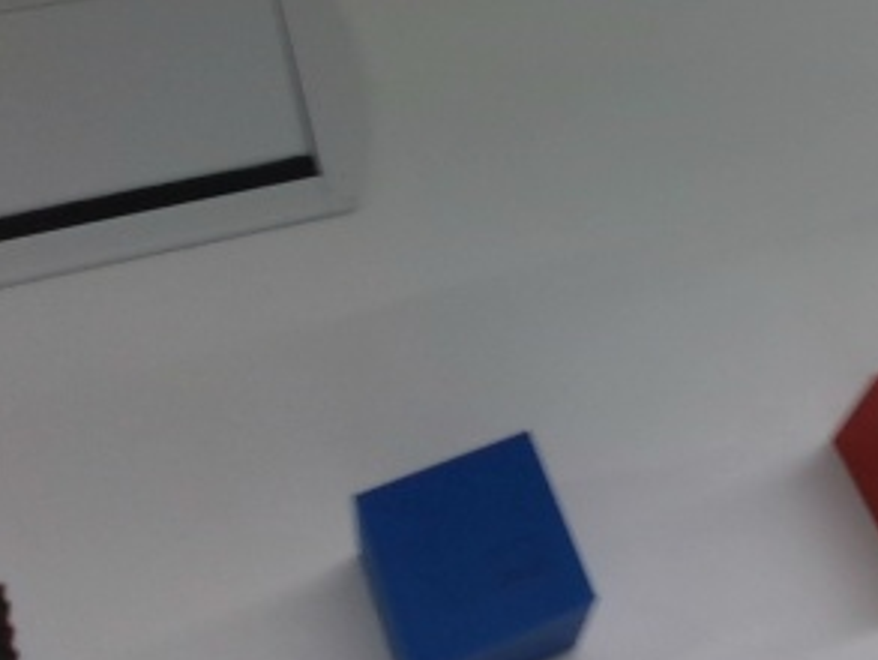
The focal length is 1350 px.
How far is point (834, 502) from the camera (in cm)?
40.5
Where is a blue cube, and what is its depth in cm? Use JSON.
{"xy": [474, 559], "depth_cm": 34.1}
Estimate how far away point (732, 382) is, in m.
0.422
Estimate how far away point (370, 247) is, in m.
0.438
